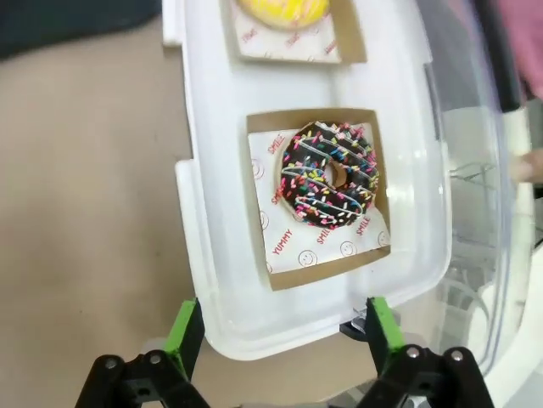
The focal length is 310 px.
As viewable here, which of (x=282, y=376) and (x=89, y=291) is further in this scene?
(x=282, y=376)

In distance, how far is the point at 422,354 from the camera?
0.085 m

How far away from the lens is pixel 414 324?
0.356m

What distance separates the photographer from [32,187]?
196 millimetres

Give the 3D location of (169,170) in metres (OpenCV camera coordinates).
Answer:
(-0.083, -0.032, 0.238)

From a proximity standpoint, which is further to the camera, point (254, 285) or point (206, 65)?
point (254, 285)

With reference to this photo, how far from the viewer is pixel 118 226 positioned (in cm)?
22.6

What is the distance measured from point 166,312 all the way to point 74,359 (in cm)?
10.5

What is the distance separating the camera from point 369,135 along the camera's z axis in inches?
10.65

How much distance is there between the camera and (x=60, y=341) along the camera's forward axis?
8.23 inches

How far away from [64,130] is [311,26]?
9.78 inches

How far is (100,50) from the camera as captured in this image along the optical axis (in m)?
0.207

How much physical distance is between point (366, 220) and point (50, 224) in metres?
0.290

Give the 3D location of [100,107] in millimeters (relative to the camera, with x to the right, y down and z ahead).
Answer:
(-140, -84, 213)

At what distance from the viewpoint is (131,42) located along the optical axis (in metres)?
0.216

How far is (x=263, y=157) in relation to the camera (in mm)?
259

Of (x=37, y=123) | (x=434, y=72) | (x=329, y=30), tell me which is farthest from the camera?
(x=434, y=72)

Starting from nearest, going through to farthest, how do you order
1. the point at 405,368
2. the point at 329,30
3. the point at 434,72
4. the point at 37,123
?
1. the point at 405,368
2. the point at 37,123
3. the point at 329,30
4. the point at 434,72

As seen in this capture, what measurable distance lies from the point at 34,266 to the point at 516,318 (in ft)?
2.419

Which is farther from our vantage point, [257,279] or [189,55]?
[257,279]

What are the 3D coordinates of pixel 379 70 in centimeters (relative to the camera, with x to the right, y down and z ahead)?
(12.0, -15.6, 30.2)

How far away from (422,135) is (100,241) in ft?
1.164

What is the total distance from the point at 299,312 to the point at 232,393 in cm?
11.0
